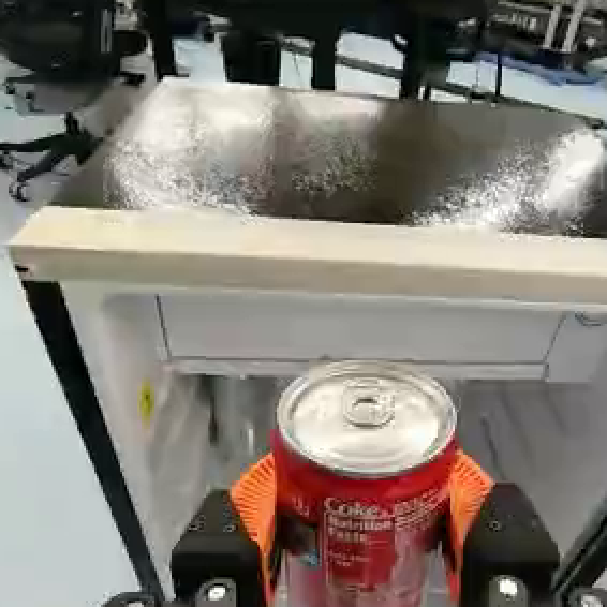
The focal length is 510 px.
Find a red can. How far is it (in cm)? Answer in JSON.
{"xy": [350, 575], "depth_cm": 14.7}
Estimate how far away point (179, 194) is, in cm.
32.9
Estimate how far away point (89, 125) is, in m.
2.274
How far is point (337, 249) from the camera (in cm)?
29.1
